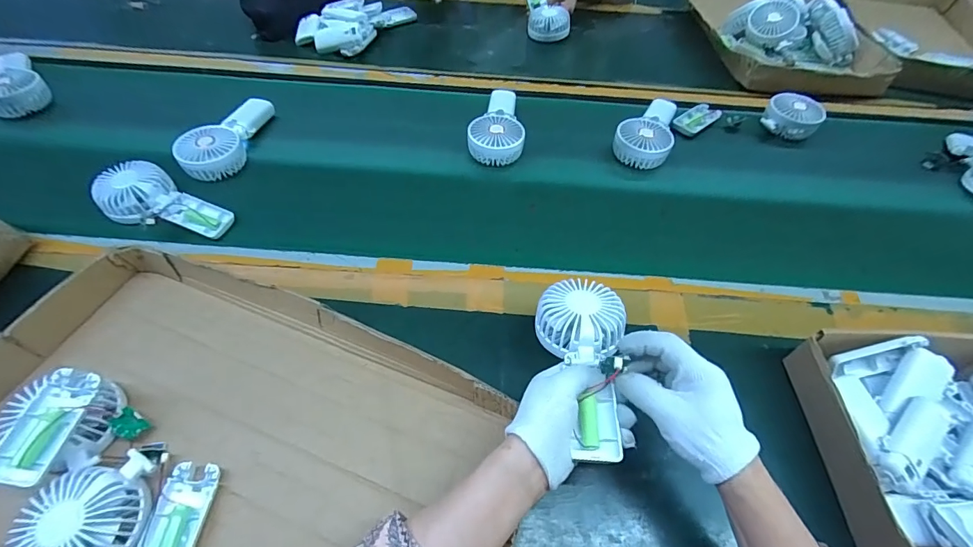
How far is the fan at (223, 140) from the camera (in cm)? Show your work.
Edge pixels: (176, 162), (275, 109)
Actual span ~ 17.4 cm
Span in the image = sqrt((275 - 176)**2 + (162 - 109)**2) = 112 px
Focal length ~ 430 px
Distance from the camera = focal length * actual span / span in the image = 430 * 17.4 / 112 = 66.8 cm
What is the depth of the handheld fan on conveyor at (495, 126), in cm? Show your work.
Edge pixels: (496, 89), (496, 167)
Actual span ~ 12.8 cm
Span in the image = 167 - 89 = 78 px
Distance from the camera = focal length * actual span / span in the image = 430 * 12.8 / 78 = 70.6 cm
